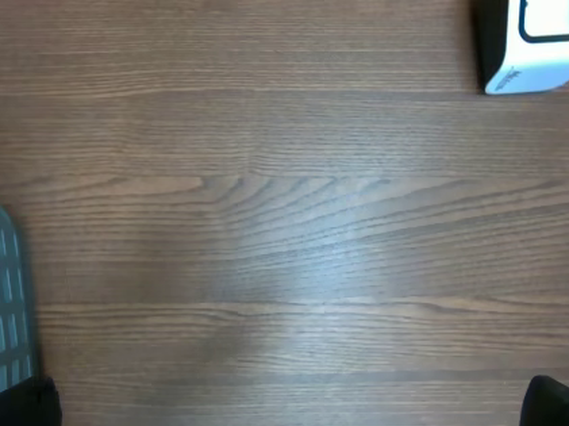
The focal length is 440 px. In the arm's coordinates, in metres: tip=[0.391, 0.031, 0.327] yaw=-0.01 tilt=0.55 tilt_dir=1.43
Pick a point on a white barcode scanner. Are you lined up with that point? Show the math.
White barcode scanner: at (538, 34)
Going straight down, the gripper lands at: (255, 310)
Gap right in the image: about 0.251 m
Gap up in the image: about 0.254 m
Image right, in the arm's axes = (cos(yaw), sin(yaw)) = (cos(-0.01), sin(-0.01)) = (1.000, -0.010)
Image up, in the arm's axes = (-sin(yaw), cos(yaw)) = (0.010, 1.000)
Move = gap right * image right + gap up * image up = 0.251 * (1.000, -0.010) + 0.254 * (0.010, 1.000) = (0.254, 0.251) m
Target = tip + move = (0.391, 0.031) + (0.254, 0.251) = (0.645, 0.282) m
Length of the move = sqrt(0.254^2 + 0.251^2) = 0.357 m
Lined up (within 0.02 m)? 0.357 >= 0.02, so no
